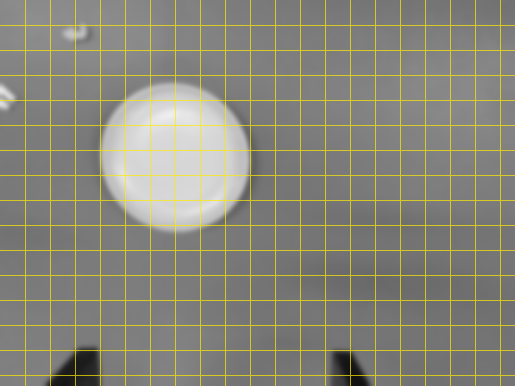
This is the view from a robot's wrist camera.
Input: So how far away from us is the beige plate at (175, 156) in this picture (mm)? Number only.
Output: 549
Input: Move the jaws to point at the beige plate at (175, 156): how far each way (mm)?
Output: left: 82; up: 95
